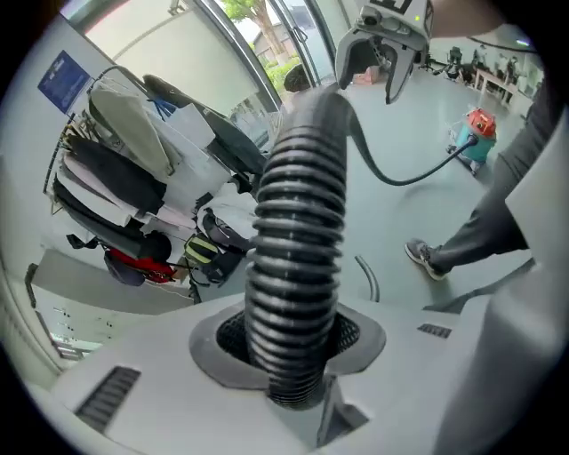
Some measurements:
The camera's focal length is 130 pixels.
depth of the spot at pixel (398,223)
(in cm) ~68.7 cm.
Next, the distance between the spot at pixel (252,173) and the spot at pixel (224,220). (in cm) ~62.4 cm.
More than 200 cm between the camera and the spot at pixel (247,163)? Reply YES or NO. NO.
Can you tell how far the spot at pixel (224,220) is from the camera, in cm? ~80.6 cm.
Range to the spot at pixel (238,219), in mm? ~862 mm.
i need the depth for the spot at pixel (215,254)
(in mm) ~933 mm.
